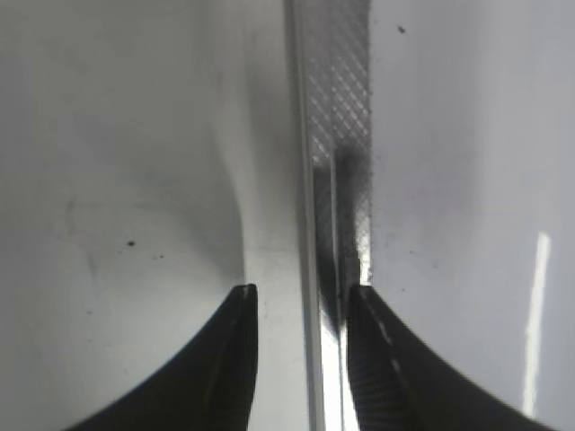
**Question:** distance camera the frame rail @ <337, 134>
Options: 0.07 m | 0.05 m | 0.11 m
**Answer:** 0.11 m

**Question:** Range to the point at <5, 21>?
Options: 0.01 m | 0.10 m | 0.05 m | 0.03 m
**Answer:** 0.10 m

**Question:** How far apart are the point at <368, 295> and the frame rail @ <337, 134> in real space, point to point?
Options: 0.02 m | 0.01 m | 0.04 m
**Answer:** 0.04 m

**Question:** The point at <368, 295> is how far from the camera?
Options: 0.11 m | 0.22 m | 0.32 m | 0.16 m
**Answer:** 0.11 m

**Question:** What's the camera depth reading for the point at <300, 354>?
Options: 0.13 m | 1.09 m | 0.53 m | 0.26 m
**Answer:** 0.13 m

